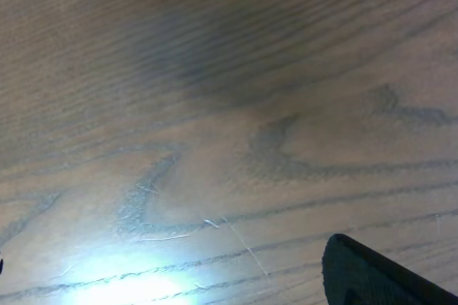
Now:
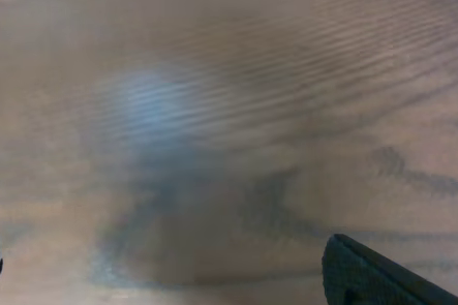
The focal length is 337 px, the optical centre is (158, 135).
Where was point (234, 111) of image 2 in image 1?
[235, 62]
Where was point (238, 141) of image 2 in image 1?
[241, 93]
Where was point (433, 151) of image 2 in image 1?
[428, 84]
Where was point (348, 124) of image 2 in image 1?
[348, 64]
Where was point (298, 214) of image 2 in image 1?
[297, 157]
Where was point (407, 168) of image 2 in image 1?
[401, 103]
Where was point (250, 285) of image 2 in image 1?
[257, 220]
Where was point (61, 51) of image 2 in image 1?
[52, 12]
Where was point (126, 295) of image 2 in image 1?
[156, 237]
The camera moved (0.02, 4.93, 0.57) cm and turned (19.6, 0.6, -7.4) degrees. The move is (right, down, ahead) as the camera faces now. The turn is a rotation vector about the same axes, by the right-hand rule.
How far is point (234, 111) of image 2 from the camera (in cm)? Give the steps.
Same point in image 1: (235, 62)
Lens distortion: small
Corrected for the turn = (235, 62) rotated by (-19.6, -0.6, 7.4) degrees = (232, 189)
Parallax in y = 189 − 111 = 78 px
Pixels from centre = 189 − 135 = 54 px
Depth = (focal length × move down − pixels from centre × move ahead) / parallax = (337 × 4.93 − 54 × 0.57) / 78 = (1661.41 − 30.78) / 78 = 1630.63 / 78 = 20.9 cm
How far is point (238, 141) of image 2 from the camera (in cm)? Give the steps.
Same point in image 1: (241, 93)
Lens distortion: small
Corrected for the turn = (241, 93) rotated by (-19.6, -0.6, 7.4) degrees = (236, 221)
Parallax in y = 221 − 141 = 80 px
Pixels from centre = 221 − 135 = 86 px
Depth = (focal length × move down − pixels from centre × move ahead) / parallax = (337 × 4.93 − 86 × 0.57) / 80 = (1661.41 − 49.02) / 80 = 1612.39 / 80 = 20.2 cm
